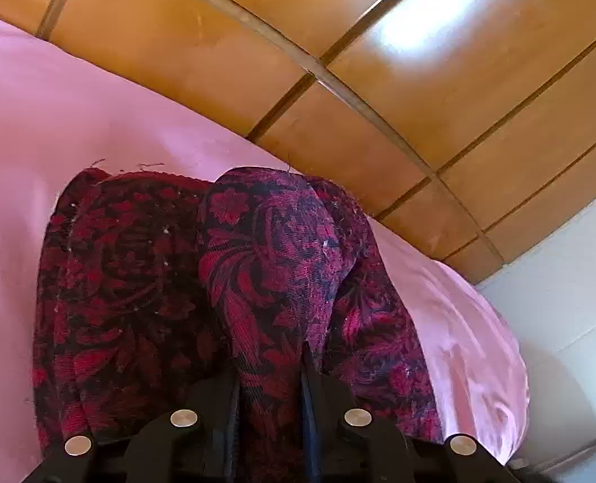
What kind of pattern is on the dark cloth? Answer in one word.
Floral
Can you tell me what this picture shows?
A black gripper is at a dark red and black patterned cloth lying on a pink fabric surface, with shiny orange-brown panels or tiles beyond it.
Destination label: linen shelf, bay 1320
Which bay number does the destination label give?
The destination label gives bay 1320.
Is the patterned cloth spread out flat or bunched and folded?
The patterned cloth is bunched and folded.
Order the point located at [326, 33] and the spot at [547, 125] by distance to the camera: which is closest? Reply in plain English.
Between the point located at [326, 33] and the spot at [547, 125], the one closer to the camera is the point located at [326, 33].
